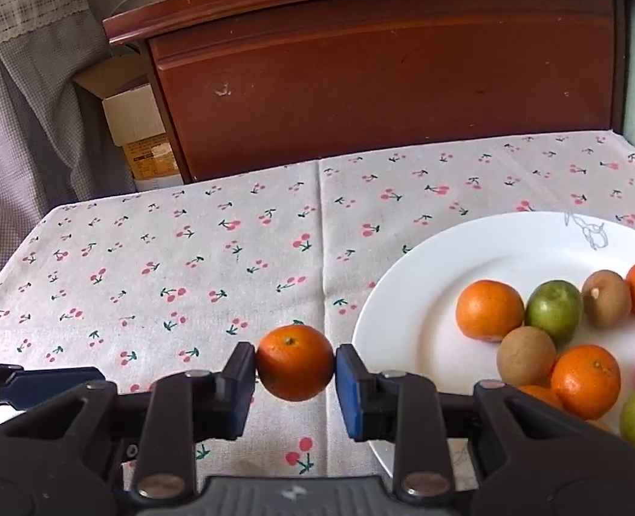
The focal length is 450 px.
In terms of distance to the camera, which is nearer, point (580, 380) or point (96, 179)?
point (580, 380)

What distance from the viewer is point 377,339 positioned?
0.679ft

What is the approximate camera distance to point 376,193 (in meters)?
0.33

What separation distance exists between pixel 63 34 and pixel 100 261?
409mm

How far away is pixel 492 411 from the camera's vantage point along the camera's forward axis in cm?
7.8

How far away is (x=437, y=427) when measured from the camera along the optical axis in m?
0.07

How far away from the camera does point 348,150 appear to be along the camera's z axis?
40.2cm

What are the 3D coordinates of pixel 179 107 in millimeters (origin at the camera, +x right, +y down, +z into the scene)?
(-130, -142, 397)

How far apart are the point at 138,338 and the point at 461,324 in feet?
0.60

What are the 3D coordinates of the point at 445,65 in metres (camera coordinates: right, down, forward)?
(0.110, -0.163, 0.347)

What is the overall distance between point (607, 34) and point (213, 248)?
1.274 feet

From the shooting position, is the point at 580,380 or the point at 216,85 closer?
the point at 580,380

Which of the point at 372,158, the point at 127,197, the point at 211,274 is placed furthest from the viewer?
the point at 127,197

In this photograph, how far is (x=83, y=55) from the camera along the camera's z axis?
0.54 metres

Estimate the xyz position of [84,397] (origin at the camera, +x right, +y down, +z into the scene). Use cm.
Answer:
(-4.7, 2.9, 8.0)

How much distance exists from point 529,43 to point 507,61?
2.7 cm

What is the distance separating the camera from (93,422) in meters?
0.07

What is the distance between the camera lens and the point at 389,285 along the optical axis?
233 mm

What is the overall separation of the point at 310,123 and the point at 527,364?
29.4 cm

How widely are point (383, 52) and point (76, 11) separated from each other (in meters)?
0.49

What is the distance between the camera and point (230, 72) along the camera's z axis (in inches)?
14.57

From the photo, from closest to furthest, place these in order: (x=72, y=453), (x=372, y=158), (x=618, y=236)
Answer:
(x=72, y=453) → (x=618, y=236) → (x=372, y=158)

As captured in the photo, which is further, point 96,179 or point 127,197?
point 96,179
